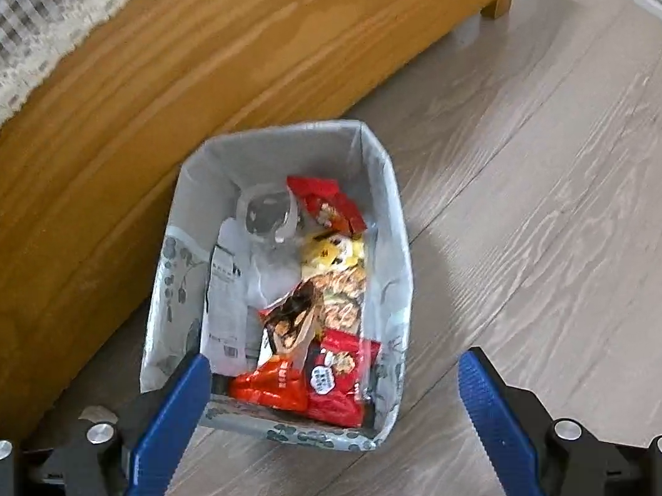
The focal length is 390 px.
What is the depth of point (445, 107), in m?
0.603
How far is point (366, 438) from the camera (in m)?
0.251
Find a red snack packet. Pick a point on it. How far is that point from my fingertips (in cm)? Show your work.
Where the fingertips would meet: pixel (339, 358), depth ≈ 12.9 cm
Red snack packet: pixel (323, 197), depth ≈ 44.4 cm
Ahead = object depth - fingertip depth = 44.4 - 12.9 = 31.5 cm
Right of the fingertips ≈ -1.6 cm
Down from the fingertips ≈ -10.0 cm
Straight-line distance = sqrt(ahead^2 + right^2 + down^2) = sqrt(31.5^2 + (-1.6)^2 + (-10.0)^2) = 33.1 cm
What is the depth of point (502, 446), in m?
0.081
